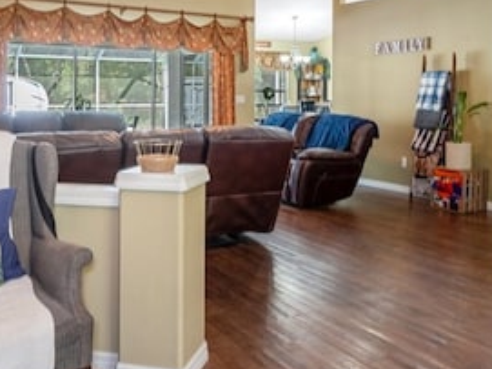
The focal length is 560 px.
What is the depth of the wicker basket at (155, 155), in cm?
243.2
